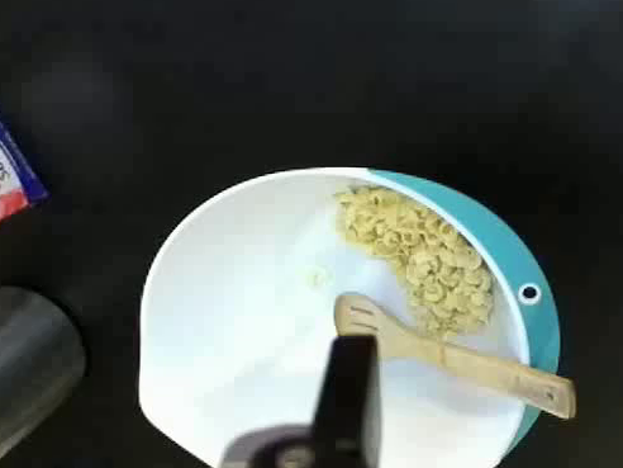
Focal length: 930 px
The depth at point 448,407 is 76.5 centimeters.
Measured from the camera, the closer of point 23,447 and point 504,421 is point 504,421.
Point 334,137 and point 442,345 sit about 20.1 centimeters from each other.
Between point 448,407 and point 332,114, the distance is 26.2 centimeters.
Between point 38,363 and point 23,447, the distance is 17.5 centimeters.
From the viewpoint of this photo, point 332,114 is 78.3 centimeters away.
As for point 442,345 and point 38,363, the farther away is point 38,363.
